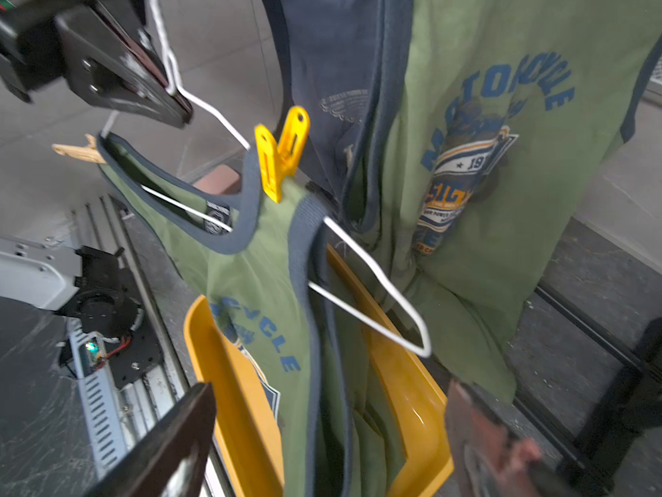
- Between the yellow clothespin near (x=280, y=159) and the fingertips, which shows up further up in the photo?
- The yellow clothespin near (x=280, y=159)
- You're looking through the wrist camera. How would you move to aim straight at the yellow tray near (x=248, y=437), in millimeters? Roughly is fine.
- Left: 117 millimeters / down: 350 millimeters
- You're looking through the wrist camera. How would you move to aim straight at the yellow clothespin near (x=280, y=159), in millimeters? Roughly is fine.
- Left: 31 millimeters / up: 36 millimeters
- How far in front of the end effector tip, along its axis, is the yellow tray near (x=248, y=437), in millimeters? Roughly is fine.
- 193 millimeters
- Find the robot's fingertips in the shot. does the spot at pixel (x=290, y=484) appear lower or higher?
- Lower
